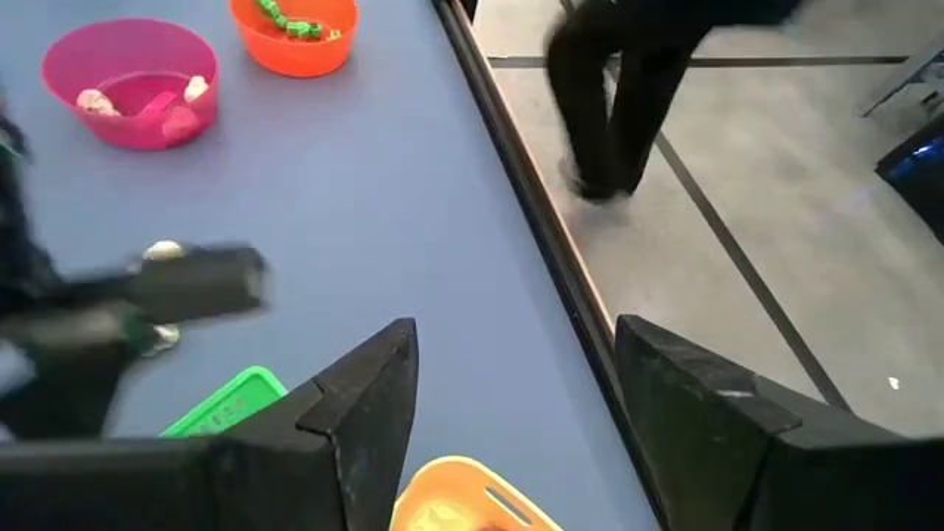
Would rotating the camera to the left push the orange cup @ 297,58 further from the centre of view?
a. yes b. no
b.
Tapping the green tray @ 254,390 on its right edge sends it which way, toward the centre or away from the centre of the image?
a. away from the centre b. toward the centre
a.
